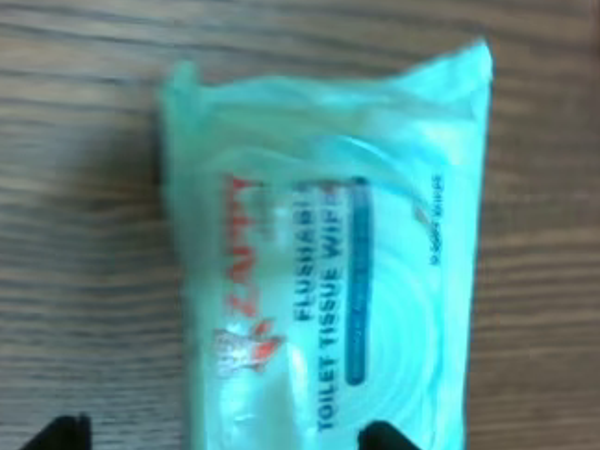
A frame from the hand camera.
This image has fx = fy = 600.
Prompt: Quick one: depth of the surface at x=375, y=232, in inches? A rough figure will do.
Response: 5 in.

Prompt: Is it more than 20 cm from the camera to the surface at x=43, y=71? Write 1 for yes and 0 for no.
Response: 0

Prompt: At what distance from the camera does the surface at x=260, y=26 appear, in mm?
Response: 149 mm.

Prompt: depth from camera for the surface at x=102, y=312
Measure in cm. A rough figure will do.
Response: 15 cm.

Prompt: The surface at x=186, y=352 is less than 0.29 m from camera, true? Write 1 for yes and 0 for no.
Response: 1

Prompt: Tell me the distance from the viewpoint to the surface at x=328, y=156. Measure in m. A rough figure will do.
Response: 0.13 m.

